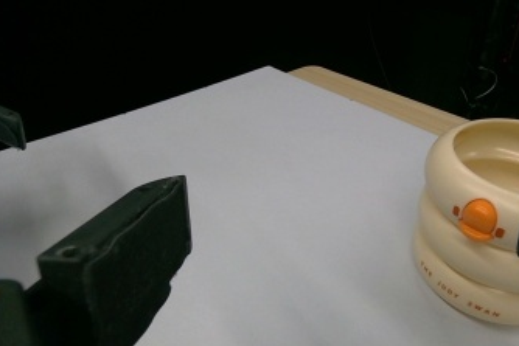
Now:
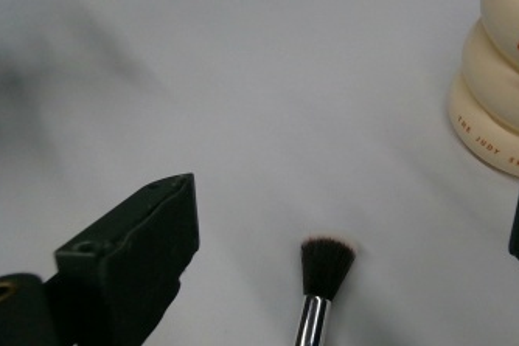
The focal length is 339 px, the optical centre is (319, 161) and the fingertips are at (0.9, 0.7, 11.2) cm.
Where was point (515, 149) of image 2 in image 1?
[471, 294]
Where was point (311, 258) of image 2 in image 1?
out of view
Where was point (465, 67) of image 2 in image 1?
[421, 222]
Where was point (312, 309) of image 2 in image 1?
out of view
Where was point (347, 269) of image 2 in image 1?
out of view
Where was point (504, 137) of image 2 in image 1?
[460, 282]
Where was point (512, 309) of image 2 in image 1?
out of view
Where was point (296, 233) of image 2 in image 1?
out of view
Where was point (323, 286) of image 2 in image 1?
out of view
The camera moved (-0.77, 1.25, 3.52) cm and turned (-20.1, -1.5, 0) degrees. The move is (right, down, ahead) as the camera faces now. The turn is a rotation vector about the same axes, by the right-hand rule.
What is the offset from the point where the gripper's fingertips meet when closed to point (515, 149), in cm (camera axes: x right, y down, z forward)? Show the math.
In image 1: (471, 294)
Lens distortion: small
With the camera's turn undone = (471, 294) rotated by (20.1, 1.5, 0) degrees = (471, 170)
Shift in x = 471 - 515 = -44 px
Pixels from centre = 471 - 319 = 152 px
Depth = (focal length × move right - pixels from centre × move ahead) / shift = (339 × (-0.77) - 152 × 3.52) / (-44) = (-261.03 - 535.04) / (-44) = -796.07 / (-44) = 18.1 cm
Right of the camera = (x - centre x) × depth / focal length = (515 - 319) × 18.1 / 339 = 10.5 cm
Down from the camera = (y - centre y) × depth / focal length = (149 - 161) × 18.1 / 339 = -0.6 cm
Offset = (right, down, depth) - fingertips = (10.5, -0.6, 18.1) - (0.9, 0.7, 11.2) = (9.6, -1.3, 6.9) cm
Is that point where the fingertips would close? no
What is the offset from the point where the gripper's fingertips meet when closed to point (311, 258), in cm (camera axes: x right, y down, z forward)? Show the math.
In image 1: out of view, so can't triangulate
Depth by eye ≈ 16.4 cm
Right of the camera = (x - centre x) × depth / focal length = (311 - 319) × 16.4 / 339 = -0.4 cm
Down from the camera = (y - centre y) × depth / focal length = (258 - 161) × 16.4 / 339 = 4.7 cm
Offset = (right, down, depth) - fingertips = (-0.4, 4.7, 16.4) - (0.9, 0.7, 11.2) = (-1.3, 4.0, 5.2) cm
Is that point where the fingertips would close? no
